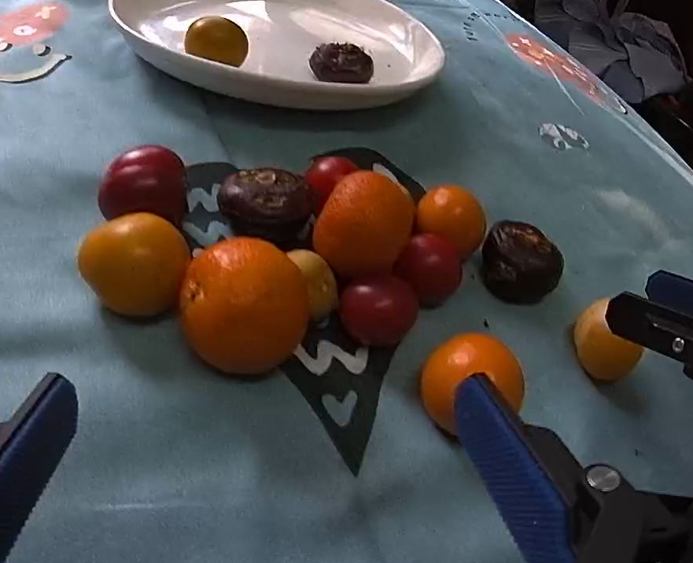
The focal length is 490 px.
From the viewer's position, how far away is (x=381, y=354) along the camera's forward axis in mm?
194

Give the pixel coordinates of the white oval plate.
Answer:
[388, 25]

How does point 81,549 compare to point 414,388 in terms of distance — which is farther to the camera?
point 414,388

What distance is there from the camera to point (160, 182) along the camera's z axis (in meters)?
0.178

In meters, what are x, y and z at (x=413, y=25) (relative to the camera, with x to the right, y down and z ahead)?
(0.065, -0.217, 0.374)

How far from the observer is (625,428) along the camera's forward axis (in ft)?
0.652

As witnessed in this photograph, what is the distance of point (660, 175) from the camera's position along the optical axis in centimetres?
38.8

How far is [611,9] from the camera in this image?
1297 millimetres

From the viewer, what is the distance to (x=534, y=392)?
7.95 inches

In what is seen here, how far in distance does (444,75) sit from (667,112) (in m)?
0.829

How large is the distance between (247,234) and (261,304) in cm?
6.1

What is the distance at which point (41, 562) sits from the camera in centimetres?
10.4

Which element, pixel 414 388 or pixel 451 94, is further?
pixel 451 94

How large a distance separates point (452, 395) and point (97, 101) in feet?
0.805

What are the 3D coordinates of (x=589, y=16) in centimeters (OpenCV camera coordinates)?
(69.7, -68.3, 105.3)

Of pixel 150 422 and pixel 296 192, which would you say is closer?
pixel 150 422

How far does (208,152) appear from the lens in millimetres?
234

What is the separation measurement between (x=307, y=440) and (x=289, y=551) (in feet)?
0.131
